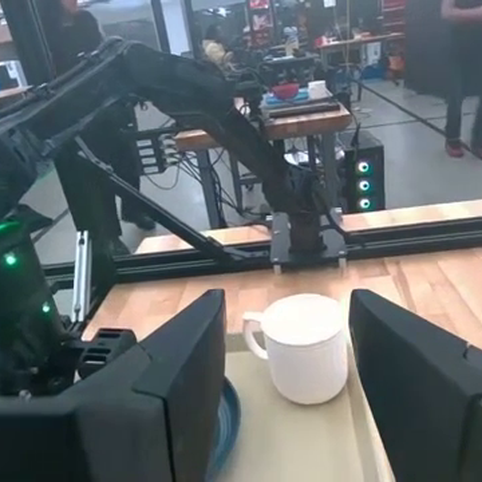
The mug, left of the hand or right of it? Right.
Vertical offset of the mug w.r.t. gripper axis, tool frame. Down 18.8 centimetres.
